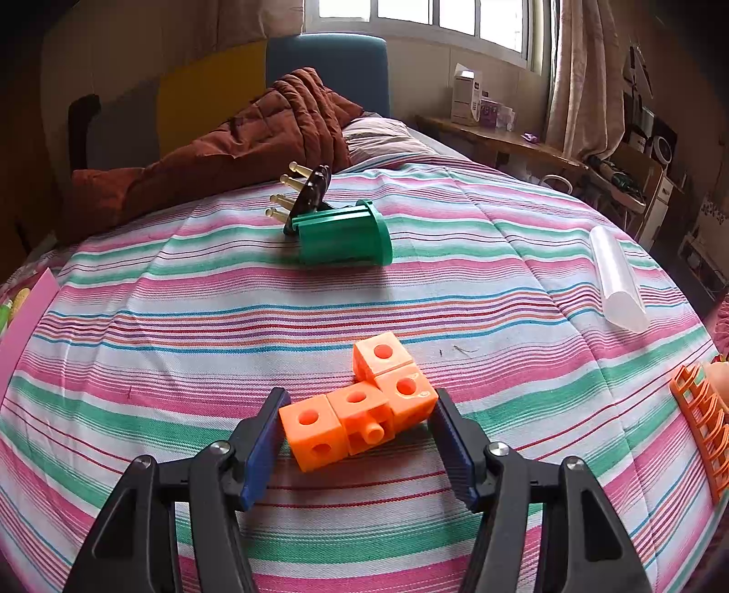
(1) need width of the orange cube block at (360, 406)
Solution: 19 millimeters
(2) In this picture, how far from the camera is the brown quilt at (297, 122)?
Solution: 326 millimeters
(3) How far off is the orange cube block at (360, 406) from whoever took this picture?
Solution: 97 millimeters
